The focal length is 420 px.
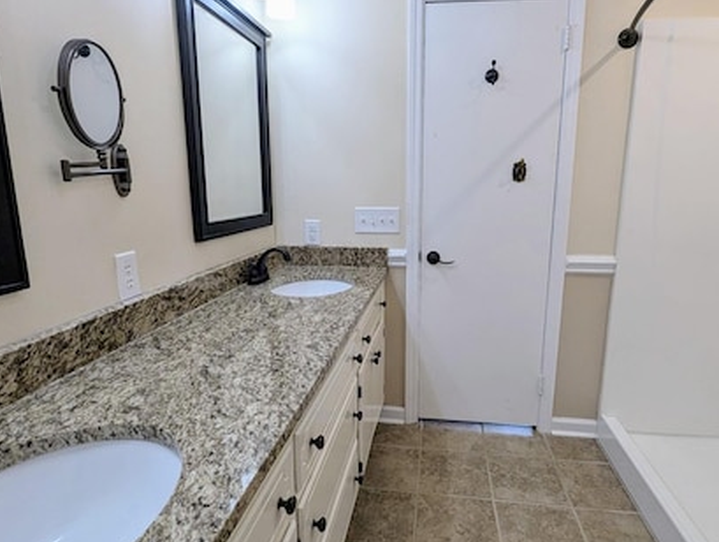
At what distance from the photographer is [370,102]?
2.05m

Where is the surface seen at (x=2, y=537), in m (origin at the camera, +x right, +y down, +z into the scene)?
(-0.53, 0.40, 0.67)

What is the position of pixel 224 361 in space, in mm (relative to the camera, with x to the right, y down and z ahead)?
(-328, 222, 1065)

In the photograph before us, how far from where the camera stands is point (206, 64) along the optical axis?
159 cm

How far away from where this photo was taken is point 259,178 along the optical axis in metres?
2.03

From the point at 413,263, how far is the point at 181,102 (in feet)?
4.05

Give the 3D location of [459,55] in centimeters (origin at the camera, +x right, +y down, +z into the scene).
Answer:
(48, -100, 194)

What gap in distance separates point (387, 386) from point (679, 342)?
147 centimetres

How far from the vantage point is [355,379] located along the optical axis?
59.7 inches

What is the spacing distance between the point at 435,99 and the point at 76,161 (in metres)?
1.50

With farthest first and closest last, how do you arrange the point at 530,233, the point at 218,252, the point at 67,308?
1. the point at 530,233
2. the point at 218,252
3. the point at 67,308

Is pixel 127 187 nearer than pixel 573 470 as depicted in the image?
Yes

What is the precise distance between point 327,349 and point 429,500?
3.52 ft

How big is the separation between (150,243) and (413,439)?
160cm

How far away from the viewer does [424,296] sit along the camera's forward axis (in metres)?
2.19

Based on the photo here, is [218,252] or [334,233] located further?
[334,233]

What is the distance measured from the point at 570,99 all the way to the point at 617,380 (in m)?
1.38

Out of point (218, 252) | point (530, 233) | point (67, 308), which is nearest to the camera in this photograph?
point (67, 308)

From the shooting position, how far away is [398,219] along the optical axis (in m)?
2.13

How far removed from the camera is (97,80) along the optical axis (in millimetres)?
1095

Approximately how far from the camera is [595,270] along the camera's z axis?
1.99 metres

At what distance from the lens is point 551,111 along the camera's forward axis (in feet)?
6.22
